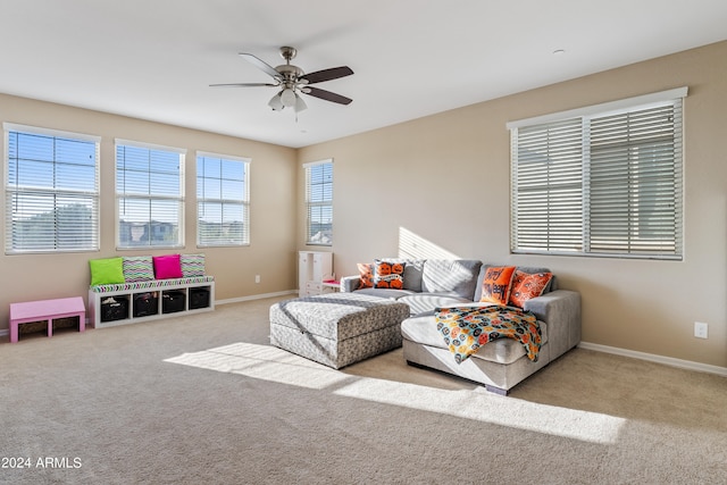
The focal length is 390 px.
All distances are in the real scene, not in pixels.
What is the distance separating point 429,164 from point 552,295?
2536mm

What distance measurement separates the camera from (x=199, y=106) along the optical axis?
511cm

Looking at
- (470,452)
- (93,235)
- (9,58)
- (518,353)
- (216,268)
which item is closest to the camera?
(470,452)

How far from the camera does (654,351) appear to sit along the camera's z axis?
3756mm

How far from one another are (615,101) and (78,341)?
630cm

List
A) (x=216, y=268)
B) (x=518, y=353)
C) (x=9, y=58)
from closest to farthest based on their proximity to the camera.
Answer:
1. (x=518, y=353)
2. (x=9, y=58)
3. (x=216, y=268)

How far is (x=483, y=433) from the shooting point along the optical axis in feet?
7.89

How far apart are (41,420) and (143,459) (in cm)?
100

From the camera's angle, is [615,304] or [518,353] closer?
[518,353]

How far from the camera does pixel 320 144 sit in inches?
287

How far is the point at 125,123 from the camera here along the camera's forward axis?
18.4ft

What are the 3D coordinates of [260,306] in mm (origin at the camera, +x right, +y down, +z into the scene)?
(-1684, 1042, 6406)

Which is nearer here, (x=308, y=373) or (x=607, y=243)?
(x=308, y=373)

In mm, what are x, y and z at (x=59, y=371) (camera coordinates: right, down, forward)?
(-2671, 1138, 3438)

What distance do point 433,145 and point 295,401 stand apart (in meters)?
3.94

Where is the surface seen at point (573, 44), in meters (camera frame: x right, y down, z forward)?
(1.85, -1.75, 3.46)

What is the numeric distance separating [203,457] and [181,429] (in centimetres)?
39

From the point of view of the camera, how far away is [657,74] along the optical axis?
12.2 feet

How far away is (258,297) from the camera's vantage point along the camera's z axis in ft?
23.4

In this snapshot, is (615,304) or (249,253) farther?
(249,253)

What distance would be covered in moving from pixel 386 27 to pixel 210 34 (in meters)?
1.47

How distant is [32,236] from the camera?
490cm

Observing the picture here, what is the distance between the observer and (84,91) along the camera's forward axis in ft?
15.0
